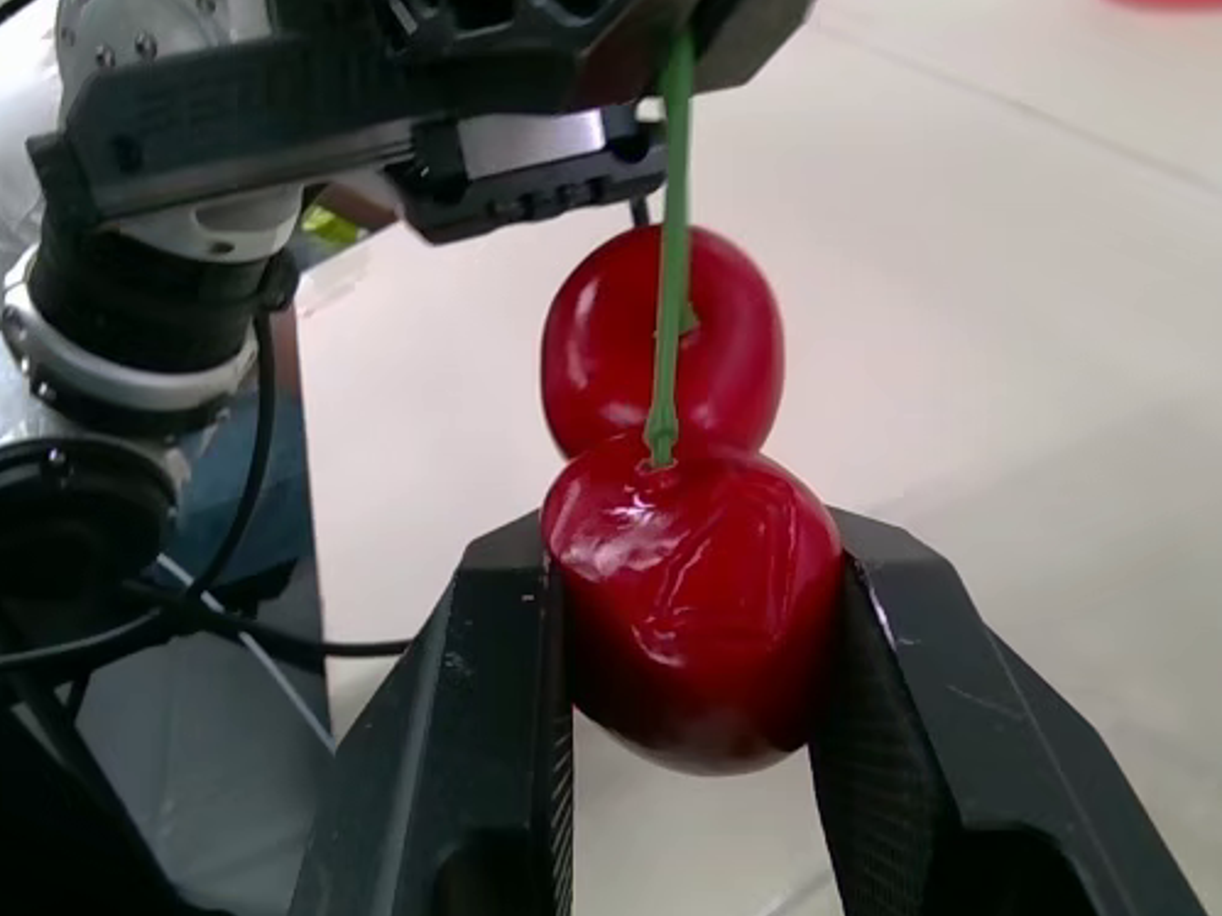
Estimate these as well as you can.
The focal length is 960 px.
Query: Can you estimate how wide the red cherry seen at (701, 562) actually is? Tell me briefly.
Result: 2.1 centimetres or so.
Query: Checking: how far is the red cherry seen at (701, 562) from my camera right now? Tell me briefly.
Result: 7.5 centimetres from the camera.
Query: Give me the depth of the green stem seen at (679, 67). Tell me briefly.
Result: Looks like 7.8 centimetres.
